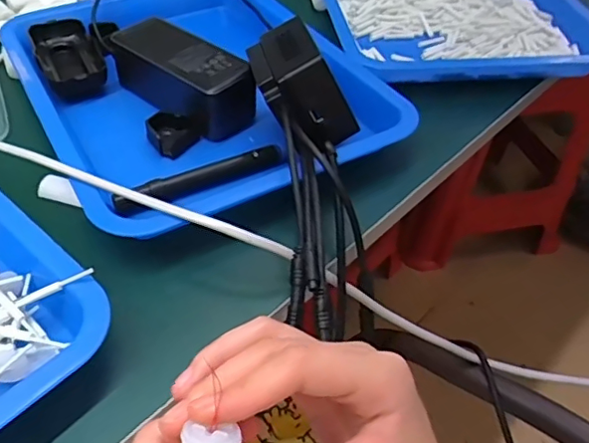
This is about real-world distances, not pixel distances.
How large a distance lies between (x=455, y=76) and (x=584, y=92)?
0.698 metres

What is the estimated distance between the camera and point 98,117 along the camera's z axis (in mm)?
460

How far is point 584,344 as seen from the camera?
1412mm

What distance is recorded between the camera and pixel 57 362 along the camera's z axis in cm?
27.3

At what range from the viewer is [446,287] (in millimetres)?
1354

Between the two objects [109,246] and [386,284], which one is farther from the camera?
[386,284]

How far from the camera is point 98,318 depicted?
0.941 ft

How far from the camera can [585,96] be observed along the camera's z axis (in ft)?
3.569

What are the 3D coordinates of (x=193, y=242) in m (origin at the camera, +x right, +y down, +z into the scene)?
(-0.065, 0.013, 0.352)

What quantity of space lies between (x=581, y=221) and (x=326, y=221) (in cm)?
121.8

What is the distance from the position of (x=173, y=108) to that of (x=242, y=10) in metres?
0.207

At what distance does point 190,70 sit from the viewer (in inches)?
16.54

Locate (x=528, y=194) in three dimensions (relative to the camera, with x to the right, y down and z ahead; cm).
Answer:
(52.9, -6.3, 131.5)

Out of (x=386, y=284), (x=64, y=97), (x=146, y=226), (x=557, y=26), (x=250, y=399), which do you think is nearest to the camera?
(x=250, y=399)

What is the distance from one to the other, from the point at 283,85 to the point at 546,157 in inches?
48.26

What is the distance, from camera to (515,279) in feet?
4.547

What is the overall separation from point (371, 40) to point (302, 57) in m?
0.221

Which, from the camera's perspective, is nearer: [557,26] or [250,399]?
[250,399]

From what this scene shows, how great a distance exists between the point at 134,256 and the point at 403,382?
206 mm

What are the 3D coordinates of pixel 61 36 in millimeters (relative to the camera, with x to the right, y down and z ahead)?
(-228, -181, 517)

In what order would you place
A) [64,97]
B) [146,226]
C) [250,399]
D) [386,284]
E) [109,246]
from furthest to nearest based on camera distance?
[386,284] > [64,97] > [109,246] > [146,226] > [250,399]

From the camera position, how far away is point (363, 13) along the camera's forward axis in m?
0.589
